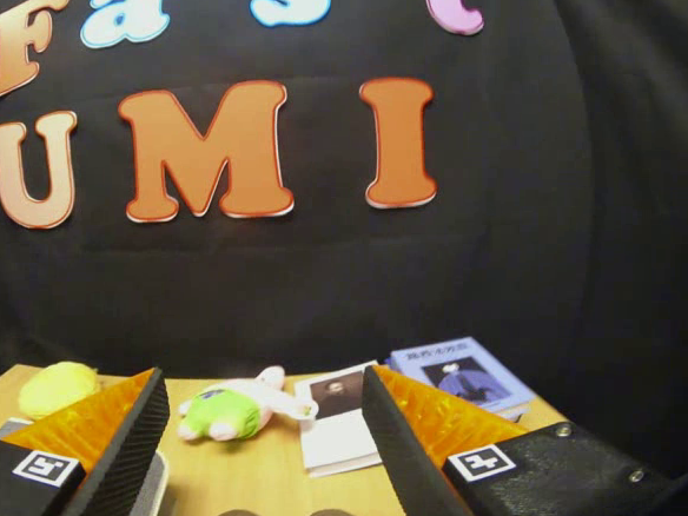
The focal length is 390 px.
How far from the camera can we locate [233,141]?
0.73 metres

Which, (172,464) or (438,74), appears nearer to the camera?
(172,464)

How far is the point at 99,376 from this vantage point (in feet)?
2.30

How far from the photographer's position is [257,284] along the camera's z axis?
809mm

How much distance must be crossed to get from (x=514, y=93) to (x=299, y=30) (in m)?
0.54

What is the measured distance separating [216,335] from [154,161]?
46.0cm

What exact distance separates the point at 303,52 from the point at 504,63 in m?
0.50

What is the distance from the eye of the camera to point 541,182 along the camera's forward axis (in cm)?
85.6

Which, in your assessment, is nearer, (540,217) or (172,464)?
(172,464)

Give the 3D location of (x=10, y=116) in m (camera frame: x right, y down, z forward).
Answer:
(-0.807, -0.383, 0.620)

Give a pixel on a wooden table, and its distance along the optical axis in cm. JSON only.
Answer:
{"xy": [256, 485], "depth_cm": 45.3}

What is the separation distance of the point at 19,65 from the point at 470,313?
1.35 m

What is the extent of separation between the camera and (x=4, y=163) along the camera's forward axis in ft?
2.12

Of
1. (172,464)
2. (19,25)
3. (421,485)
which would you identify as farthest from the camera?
(19,25)

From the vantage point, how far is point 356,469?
49.2 centimetres

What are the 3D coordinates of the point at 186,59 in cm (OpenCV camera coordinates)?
(-32.1, -48.4, 67.0)

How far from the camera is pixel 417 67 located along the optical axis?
2.463 feet

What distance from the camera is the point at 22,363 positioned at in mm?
774
